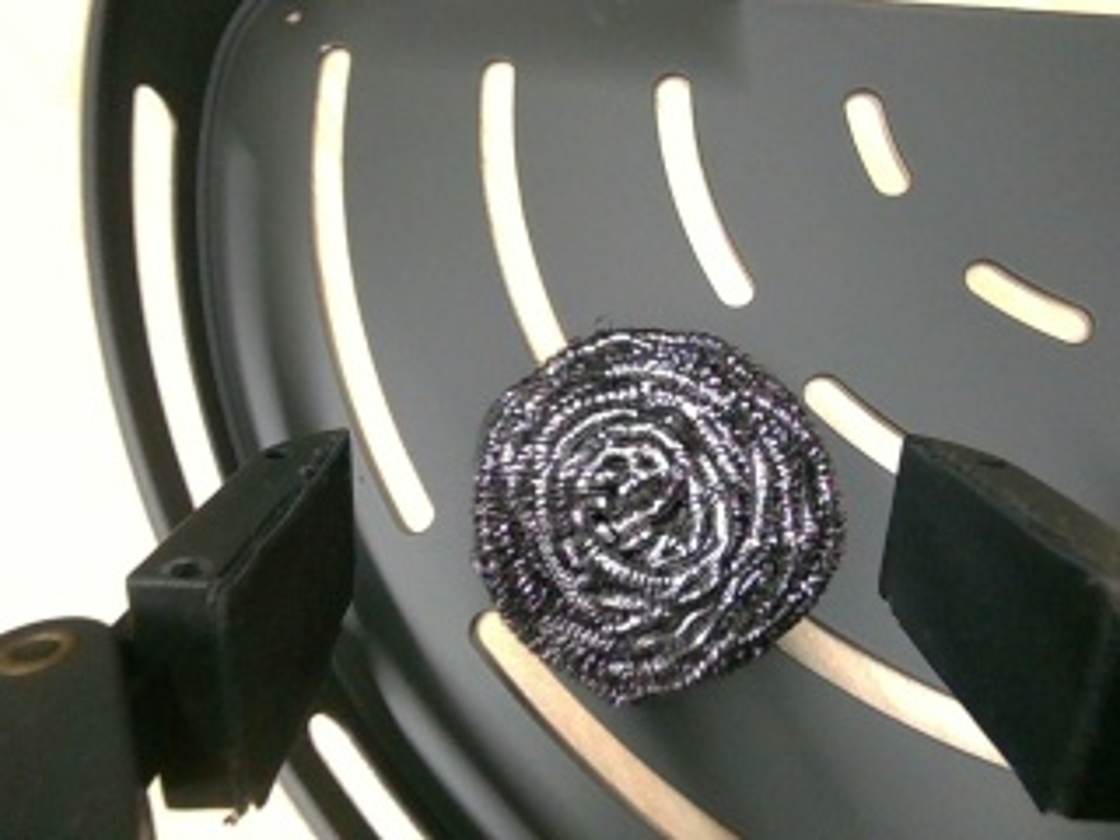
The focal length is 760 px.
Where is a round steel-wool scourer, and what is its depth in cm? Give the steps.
Location: (663, 519)
Opposite edges: (562, 350), (737, 665)
Size in the image = √((737 − 562)² + (665 − 350)²) = 360 px
Real size ≈ 5.5 cm
Distance = focal length × real size ÷ size in the image = 760 × 5.5 ÷ 360 = 11.6 cm
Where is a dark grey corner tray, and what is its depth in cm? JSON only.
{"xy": [1055, 110], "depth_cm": 15.8}
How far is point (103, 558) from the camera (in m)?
0.164
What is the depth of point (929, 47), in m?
0.164
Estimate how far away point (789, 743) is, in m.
0.139
